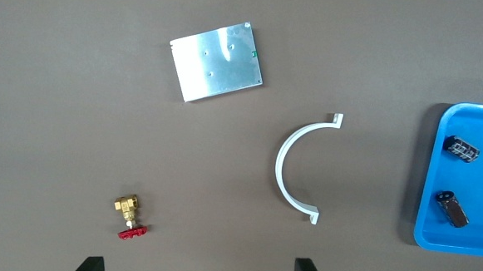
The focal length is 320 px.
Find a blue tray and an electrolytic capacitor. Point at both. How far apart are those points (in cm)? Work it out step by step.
Blue tray: pixel (448, 173), depth: about 57.5 cm
Electrolytic capacitor: pixel (460, 148), depth: about 53.8 cm
Gap across the image: about 4.5 cm
Depth gap = 57.5 - 53.8 = 3.7 cm
Total distance = sqrt(gap across the image^2 + depth gap^2) = sqrt(4.5^2 + 3.7^2) = 5.8 cm
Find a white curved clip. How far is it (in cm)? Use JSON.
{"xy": [306, 209], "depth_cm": 56.9}
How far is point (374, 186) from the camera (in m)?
0.584
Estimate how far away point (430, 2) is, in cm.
52.7
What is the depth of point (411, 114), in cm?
56.0
